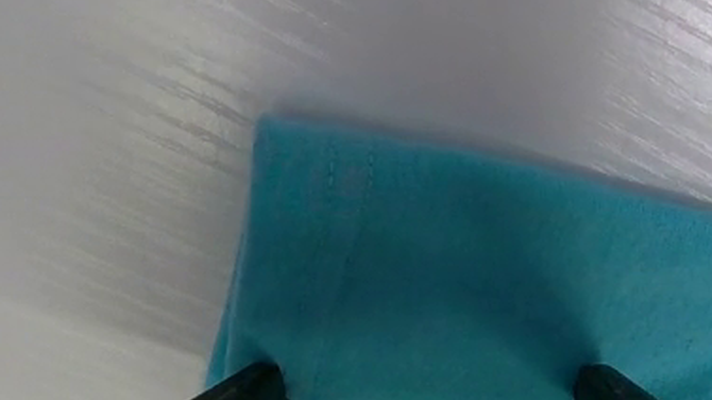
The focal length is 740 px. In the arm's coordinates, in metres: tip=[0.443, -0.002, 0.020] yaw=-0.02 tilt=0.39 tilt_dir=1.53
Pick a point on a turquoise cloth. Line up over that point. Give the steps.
Turquoise cloth: pixel (429, 291)
Going straight down, the gripper lands at: (423, 377)
Gap right in the picture ≈ 0.002 m
Gap up in the picture ≈ 0.020 m
Picture right, in the arm's axes = (cos(yaw), sin(yaw)) = (cos(-0.02), sin(-0.02)) = (1.000, -0.020)
Picture up, in the arm's axes = (-sin(yaw), cos(yaw)) = (0.020, 1.000)
Move = gap right × picture right + gap up × picture up = 0.002 × (1.000, -0.020) + 0.020 × (0.020, 1.000) = (0.002, 0.020) m
Goal = tip + move = (0.443, -0.002) + (0.002, 0.020) = (0.445, 0.018) m
Length of the move = √(0.002² + 0.020²) = 0.02010 m
Lined up already (within 0.02 m)? 0.02010 ≥ 0.02, so no
